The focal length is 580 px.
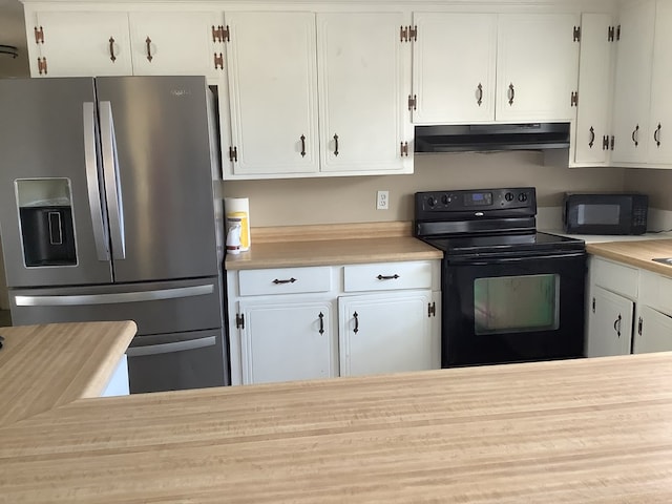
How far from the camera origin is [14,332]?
1584 millimetres

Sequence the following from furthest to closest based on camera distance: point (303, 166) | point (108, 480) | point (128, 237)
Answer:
point (303, 166), point (128, 237), point (108, 480)

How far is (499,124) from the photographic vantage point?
3.21 meters

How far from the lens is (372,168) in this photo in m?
3.14

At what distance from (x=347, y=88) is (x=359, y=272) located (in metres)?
0.99

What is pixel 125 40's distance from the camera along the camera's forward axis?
9.42ft

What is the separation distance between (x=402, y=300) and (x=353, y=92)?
113 cm

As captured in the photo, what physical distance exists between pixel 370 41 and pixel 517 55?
2.71 feet

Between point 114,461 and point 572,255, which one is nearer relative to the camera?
point 114,461

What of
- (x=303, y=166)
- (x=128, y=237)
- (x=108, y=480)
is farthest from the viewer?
(x=303, y=166)

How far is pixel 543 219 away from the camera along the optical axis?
3627 millimetres

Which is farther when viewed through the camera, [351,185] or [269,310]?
[351,185]

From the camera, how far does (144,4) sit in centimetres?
286

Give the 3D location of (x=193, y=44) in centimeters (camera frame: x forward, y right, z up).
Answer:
(292, -72, 105)

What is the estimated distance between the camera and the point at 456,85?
10.3 feet

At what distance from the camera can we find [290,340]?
2.92 meters

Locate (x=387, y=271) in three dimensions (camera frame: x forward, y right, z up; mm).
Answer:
(2928, 265, -99)

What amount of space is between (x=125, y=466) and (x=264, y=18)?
8.40 feet

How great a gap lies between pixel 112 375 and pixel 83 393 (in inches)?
11.0

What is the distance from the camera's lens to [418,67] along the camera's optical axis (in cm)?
310

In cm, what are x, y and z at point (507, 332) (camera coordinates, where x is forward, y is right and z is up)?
(302, 90, -42)

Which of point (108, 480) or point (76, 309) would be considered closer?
point (108, 480)

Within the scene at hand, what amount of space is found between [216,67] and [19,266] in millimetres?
1344
